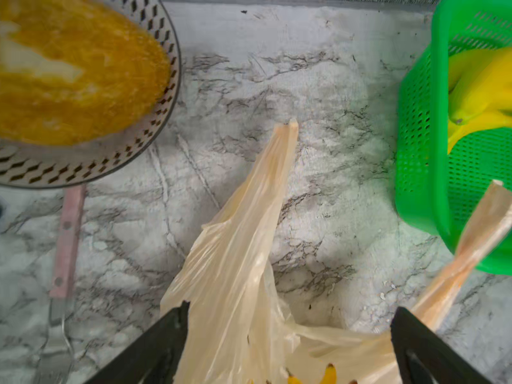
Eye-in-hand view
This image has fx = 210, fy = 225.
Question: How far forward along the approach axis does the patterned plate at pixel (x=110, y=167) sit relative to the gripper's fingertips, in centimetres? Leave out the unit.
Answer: 10.6

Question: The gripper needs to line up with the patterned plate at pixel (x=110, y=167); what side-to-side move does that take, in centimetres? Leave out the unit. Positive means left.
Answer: +14.4

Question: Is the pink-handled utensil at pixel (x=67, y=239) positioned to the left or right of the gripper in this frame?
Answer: left

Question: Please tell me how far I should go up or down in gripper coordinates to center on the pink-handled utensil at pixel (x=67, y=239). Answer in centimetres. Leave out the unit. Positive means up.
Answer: -3.1

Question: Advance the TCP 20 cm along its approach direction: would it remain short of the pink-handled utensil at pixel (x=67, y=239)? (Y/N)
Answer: N

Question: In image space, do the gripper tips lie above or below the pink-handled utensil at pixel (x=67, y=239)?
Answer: below

